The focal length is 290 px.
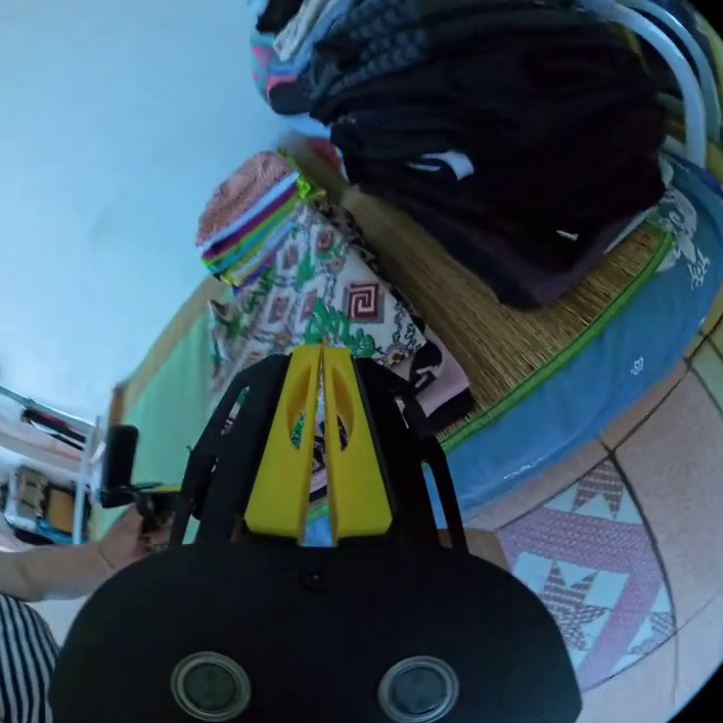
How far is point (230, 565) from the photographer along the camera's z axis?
0.043 metres

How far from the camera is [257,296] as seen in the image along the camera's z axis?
2.211 feet

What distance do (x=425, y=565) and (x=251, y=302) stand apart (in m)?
0.720

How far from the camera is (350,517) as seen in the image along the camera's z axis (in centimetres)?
6.3

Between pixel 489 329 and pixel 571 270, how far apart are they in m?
0.184

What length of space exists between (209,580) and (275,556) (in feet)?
0.046

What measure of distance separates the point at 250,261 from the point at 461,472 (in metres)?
0.928

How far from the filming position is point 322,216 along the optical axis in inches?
22.70

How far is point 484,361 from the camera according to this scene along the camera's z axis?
49.3cm

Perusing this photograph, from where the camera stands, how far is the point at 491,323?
507 millimetres

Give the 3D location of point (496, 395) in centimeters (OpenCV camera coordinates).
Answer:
(22.9, 5.6, 46.1)

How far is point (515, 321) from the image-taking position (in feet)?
1.564

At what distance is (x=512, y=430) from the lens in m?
0.449

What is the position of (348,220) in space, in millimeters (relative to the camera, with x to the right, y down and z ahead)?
(-25, -345, 655)

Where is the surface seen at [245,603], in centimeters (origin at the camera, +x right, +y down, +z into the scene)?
(-1.9, 4.4, 3.8)

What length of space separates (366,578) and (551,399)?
0.483 metres

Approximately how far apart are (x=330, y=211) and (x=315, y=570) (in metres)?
0.718

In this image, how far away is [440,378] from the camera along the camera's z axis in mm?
452
